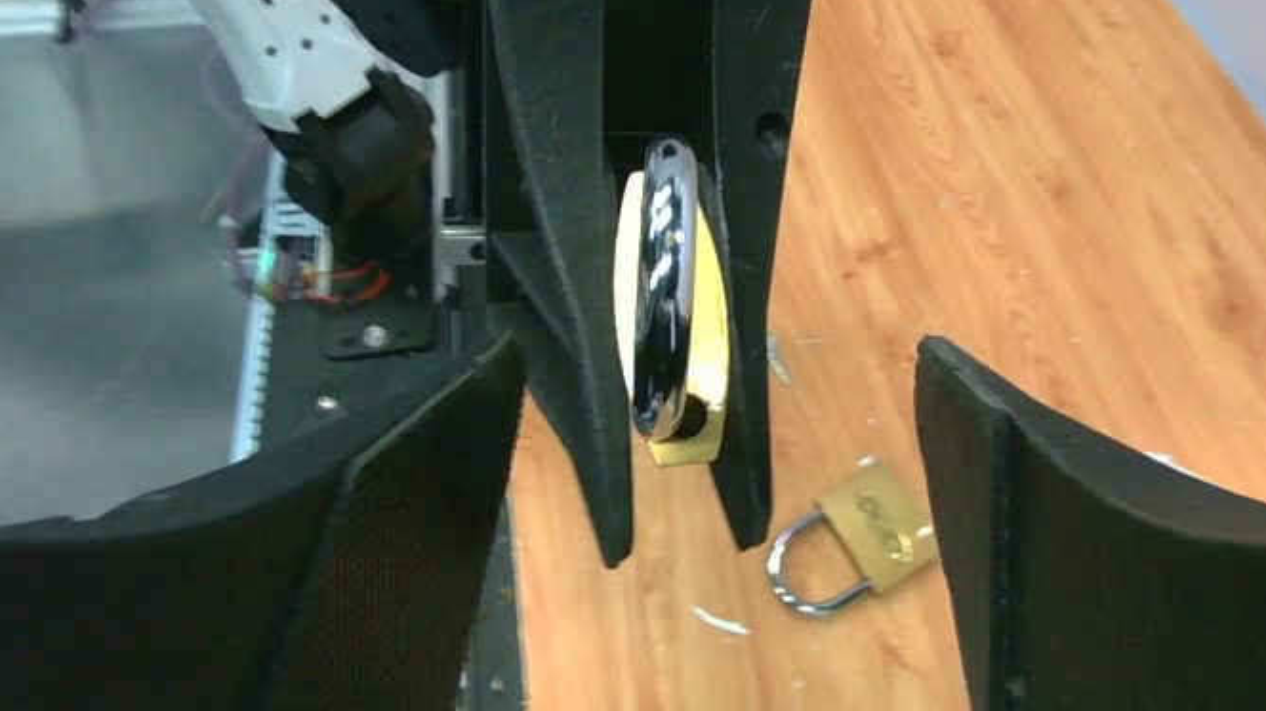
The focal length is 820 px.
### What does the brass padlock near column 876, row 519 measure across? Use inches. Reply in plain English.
The brass padlock near column 876, row 519: about 2.4 in.

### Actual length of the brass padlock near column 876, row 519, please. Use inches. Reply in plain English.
Roughly 4.1 in.

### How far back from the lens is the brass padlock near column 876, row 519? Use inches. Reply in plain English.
About 19.9 in.

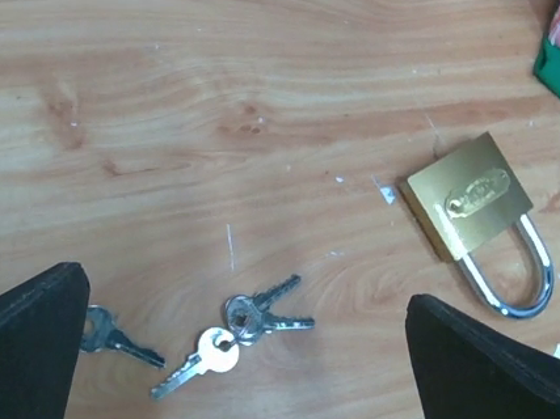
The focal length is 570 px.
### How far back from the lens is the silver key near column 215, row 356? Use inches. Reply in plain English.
About 9.9 in.

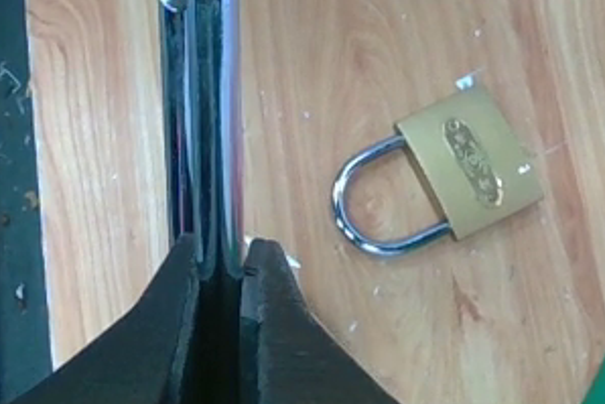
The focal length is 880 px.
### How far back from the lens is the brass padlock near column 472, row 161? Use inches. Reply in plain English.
About 17.0 in.

